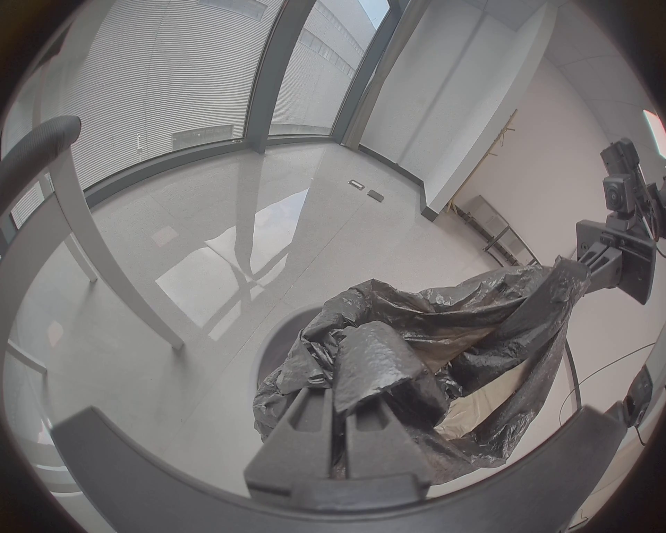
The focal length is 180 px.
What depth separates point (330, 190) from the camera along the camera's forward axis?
1.050 meters

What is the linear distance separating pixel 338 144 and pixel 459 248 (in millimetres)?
1937

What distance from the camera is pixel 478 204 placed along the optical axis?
73.02 inches

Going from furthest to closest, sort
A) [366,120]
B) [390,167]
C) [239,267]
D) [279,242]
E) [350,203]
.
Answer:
1. [390,167]
2. [366,120]
3. [350,203]
4. [279,242]
5. [239,267]

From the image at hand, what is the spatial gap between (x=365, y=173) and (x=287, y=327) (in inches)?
67.89

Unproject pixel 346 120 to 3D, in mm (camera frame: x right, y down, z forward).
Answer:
(156, -1847, 1884)

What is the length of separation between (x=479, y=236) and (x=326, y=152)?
7.353 feet

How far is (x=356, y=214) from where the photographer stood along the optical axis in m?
0.960

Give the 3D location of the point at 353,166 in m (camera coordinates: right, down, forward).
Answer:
(0.187, -0.970, 1.595)

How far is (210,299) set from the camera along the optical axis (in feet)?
1.328

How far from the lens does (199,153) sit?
75.7 centimetres

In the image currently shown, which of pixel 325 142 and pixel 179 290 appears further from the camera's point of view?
pixel 325 142

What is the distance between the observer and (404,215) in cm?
124.7

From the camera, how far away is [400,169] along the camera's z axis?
2251 millimetres

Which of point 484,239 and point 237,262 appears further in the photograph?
point 484,239

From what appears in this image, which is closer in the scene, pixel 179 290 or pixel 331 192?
pixel 179 290

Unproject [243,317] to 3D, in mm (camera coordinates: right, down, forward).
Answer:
(-230, 128, 415)

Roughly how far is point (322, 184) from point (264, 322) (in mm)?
921

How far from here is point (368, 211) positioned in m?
1.048

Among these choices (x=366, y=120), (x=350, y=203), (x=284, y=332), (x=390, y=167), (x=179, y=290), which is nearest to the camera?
(x=284, y=332)

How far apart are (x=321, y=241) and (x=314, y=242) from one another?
0.034 meters

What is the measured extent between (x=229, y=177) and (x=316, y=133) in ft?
4.991

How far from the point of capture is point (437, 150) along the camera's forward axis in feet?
6.238
